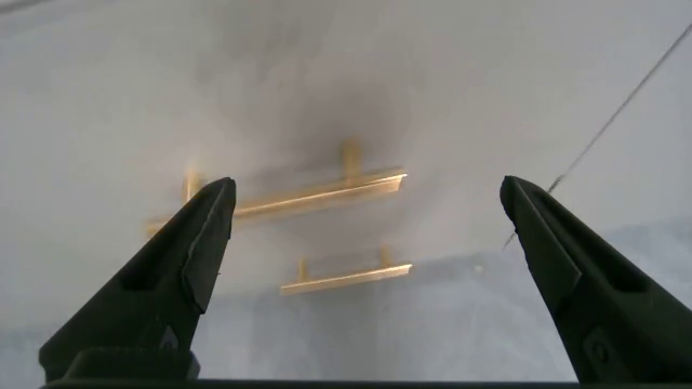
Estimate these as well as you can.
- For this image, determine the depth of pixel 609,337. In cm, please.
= 7.1
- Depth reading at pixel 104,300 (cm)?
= 7.0
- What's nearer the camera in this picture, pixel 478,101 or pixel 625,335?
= pixel 625,335
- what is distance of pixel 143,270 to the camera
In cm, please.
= 7.8
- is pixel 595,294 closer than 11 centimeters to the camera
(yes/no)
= yes
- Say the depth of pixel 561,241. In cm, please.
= 8.6
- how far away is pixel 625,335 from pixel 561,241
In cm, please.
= 2.5
